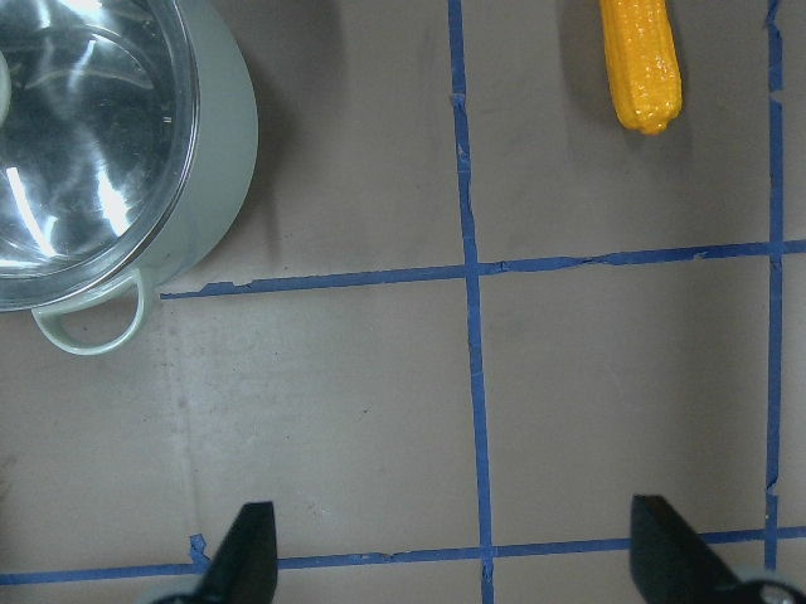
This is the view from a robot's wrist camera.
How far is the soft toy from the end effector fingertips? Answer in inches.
Not in frame.
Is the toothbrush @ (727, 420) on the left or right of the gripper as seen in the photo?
Not in this picture.
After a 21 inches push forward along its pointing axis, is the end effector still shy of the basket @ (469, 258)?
Not in frame.
